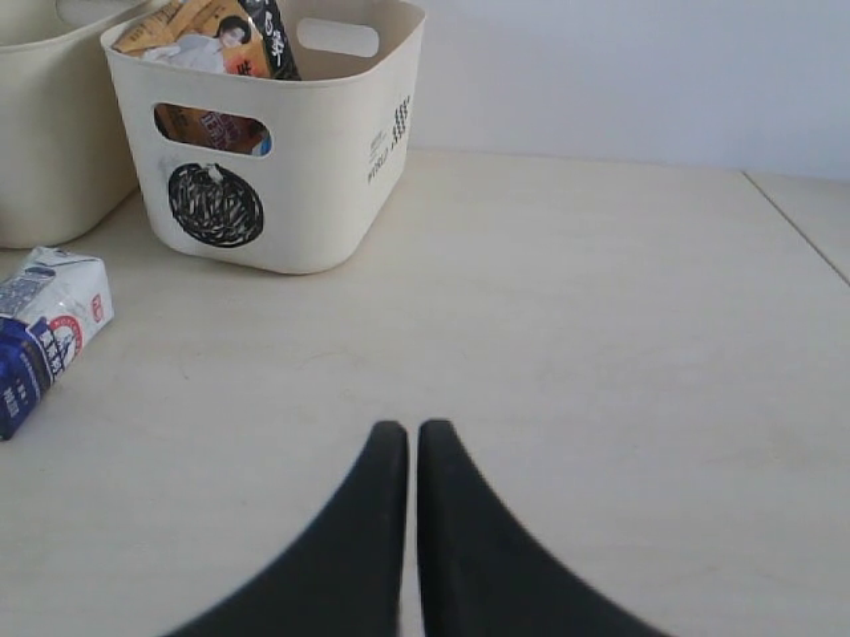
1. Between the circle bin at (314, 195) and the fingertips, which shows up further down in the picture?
the fingertips
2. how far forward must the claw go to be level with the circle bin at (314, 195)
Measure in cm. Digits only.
31.5
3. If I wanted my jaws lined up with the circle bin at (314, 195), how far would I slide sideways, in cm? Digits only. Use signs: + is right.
-6.6
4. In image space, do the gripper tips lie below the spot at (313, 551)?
no
